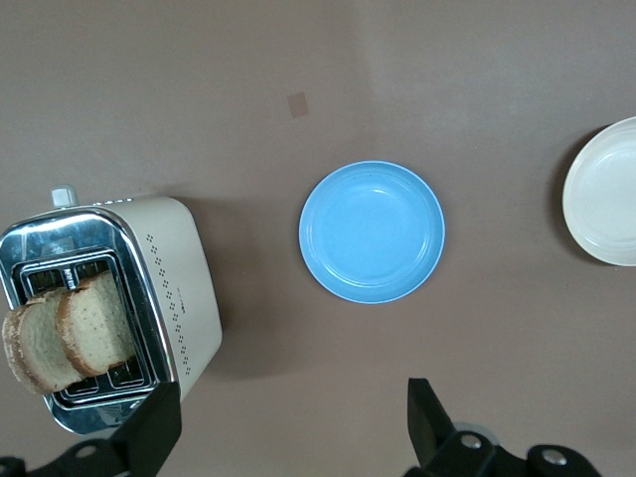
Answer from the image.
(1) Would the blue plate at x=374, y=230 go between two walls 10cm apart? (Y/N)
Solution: N
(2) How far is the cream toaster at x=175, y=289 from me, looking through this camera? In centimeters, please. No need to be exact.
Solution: I'd estimate 44cm.
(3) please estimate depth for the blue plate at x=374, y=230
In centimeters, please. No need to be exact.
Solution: About 54cm from the camera.
